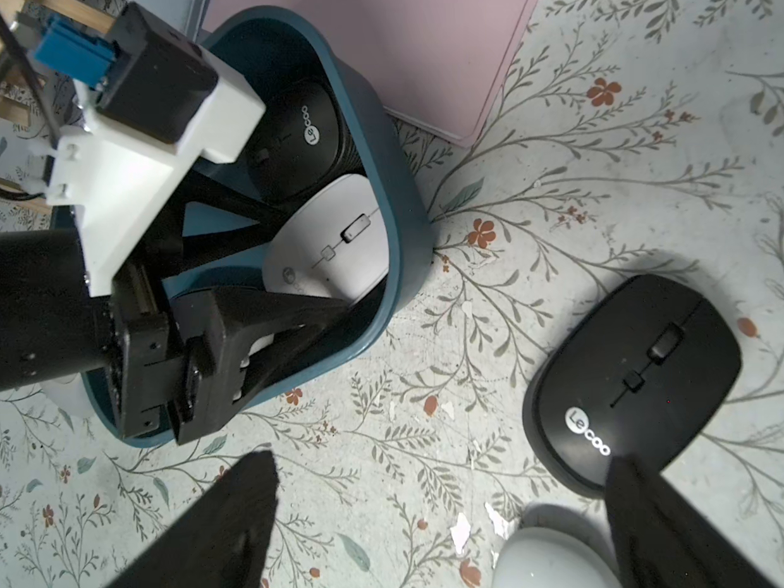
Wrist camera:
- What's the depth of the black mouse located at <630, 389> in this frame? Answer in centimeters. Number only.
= 17.1
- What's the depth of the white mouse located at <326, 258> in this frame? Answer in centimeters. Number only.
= 22.0
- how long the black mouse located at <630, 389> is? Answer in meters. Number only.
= 0.094
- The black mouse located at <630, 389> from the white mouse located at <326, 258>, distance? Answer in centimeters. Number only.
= 15.1
